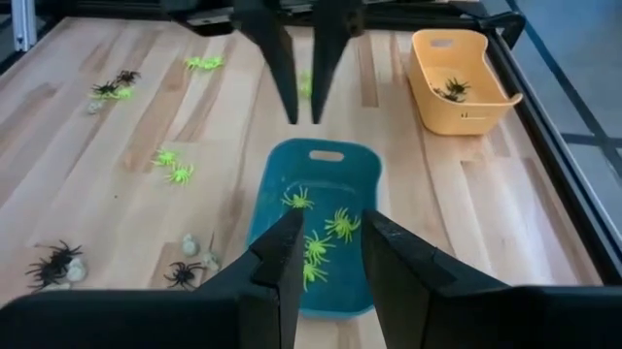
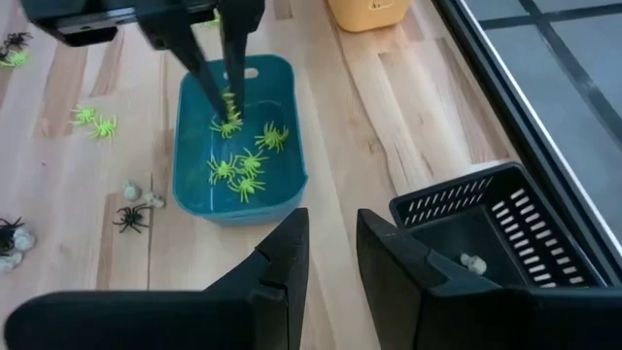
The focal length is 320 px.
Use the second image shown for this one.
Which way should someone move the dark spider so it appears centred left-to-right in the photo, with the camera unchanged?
right
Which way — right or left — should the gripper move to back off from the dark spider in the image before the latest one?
right
